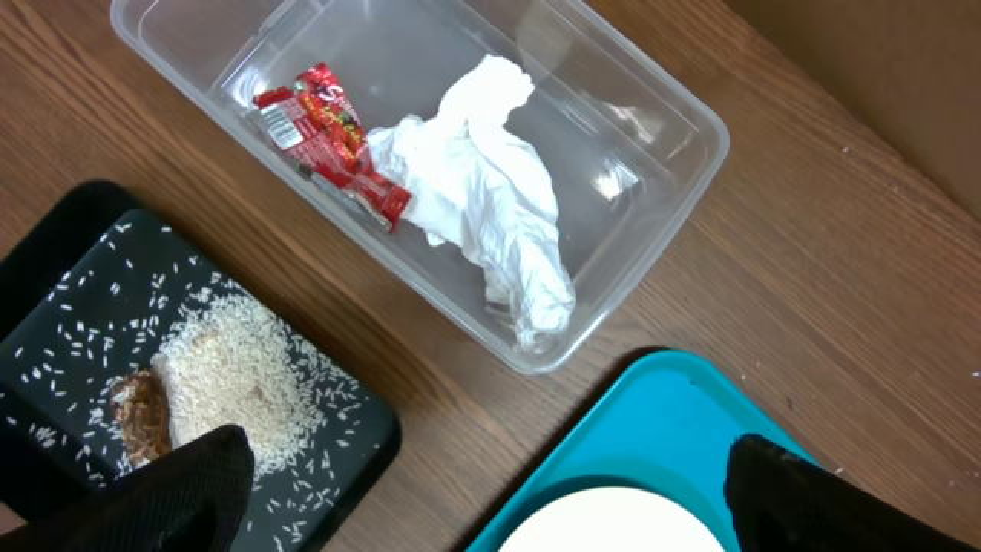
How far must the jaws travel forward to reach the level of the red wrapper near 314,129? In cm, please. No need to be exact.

29 cm

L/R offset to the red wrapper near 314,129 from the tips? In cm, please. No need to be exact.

left by 12 cm

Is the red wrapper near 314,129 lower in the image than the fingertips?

no

